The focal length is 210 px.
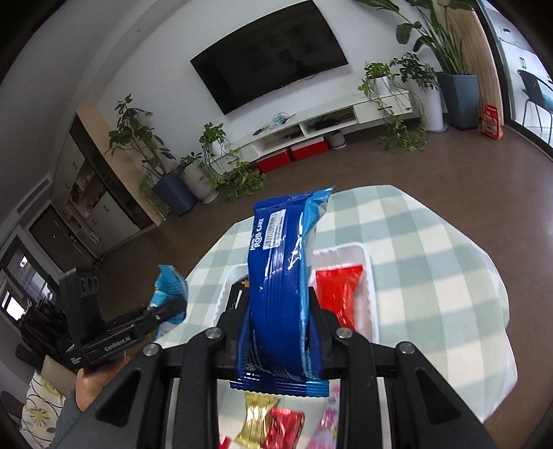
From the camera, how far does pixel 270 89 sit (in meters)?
1.662

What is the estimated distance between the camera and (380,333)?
0.238 meters

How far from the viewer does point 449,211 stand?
0.834m

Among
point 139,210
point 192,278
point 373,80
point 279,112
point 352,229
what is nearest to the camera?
point 352,229

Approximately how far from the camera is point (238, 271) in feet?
1.407

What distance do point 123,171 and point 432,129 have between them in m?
3.667

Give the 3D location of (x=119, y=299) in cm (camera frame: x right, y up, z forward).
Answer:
(-182.1, -68.4, 186.3)

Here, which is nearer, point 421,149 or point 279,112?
point 421,149

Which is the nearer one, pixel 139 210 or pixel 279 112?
pixel 279 112

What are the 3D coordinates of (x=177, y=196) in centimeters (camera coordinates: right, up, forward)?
(-118.8, 51.3, 227.1)

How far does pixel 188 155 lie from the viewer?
80.20 inches

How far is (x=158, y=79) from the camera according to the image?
5.162ft

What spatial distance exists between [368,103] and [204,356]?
1906 mm

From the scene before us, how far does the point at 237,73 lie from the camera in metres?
1.547

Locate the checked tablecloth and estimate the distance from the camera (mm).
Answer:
(432,259), 266 mm

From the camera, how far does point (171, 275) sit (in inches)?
8.67

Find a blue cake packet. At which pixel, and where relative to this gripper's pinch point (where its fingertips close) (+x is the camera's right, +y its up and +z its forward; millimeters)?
(280, 276), offset (0, 20, -33)

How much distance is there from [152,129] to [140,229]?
5.519 ft

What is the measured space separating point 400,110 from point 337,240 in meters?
1.685
